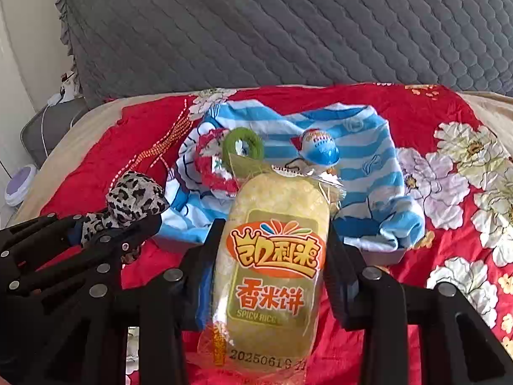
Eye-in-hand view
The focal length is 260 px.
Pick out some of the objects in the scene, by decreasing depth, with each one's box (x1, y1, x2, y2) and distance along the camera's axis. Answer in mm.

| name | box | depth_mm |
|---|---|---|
| green scrunchie | [222, 127, 264, 169] | 359 |
| blue and white egg | [292, 129, 340, 168] | 304 |
| blue striped cloth | [158, 100, 424, 251] | 262 |

